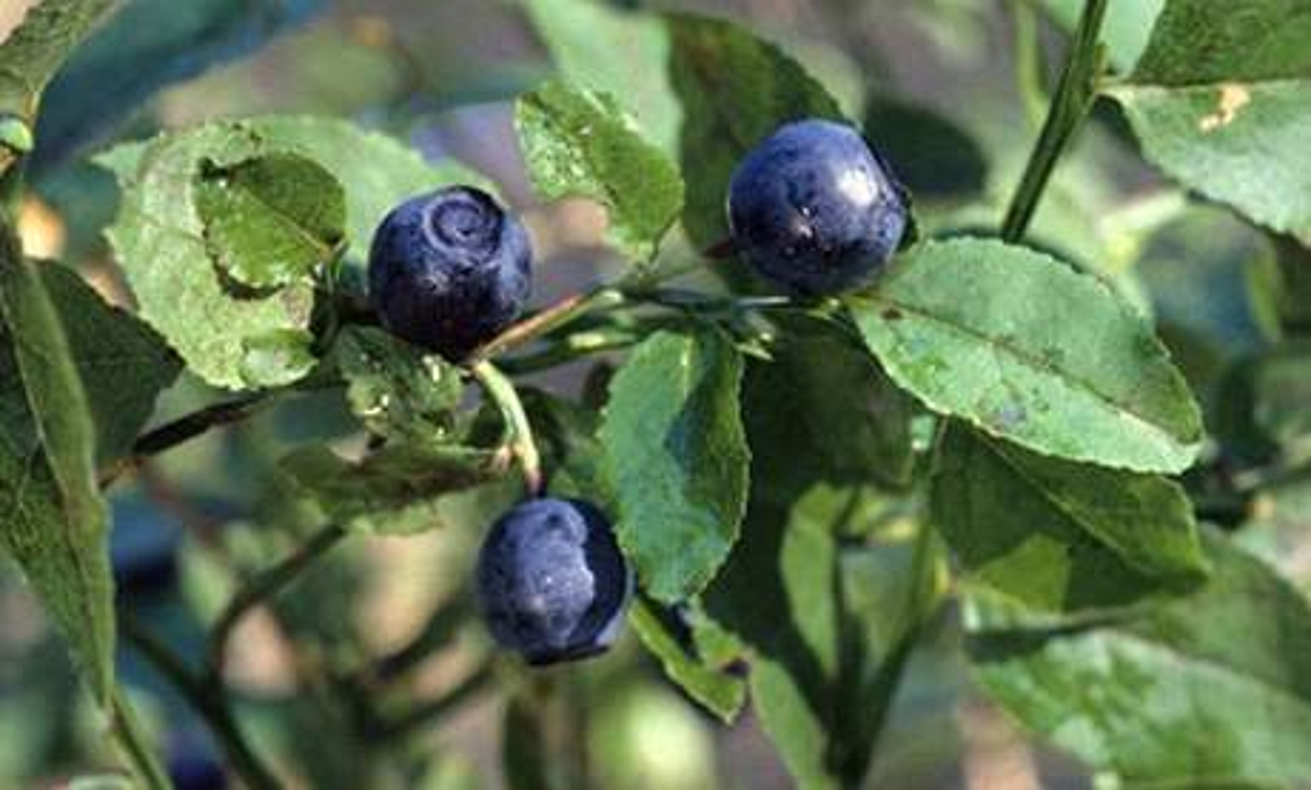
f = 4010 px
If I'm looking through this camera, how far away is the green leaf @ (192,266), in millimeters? 184 millimeters
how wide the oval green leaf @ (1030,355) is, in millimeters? 8 millimeters
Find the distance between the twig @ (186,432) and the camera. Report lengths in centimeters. 19 centimeters
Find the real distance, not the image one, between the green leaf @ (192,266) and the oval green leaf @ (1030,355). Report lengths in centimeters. 4 centimeters
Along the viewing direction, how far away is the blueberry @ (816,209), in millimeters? 182 millimeters
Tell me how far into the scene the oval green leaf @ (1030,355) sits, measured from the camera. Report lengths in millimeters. 184 millimeters
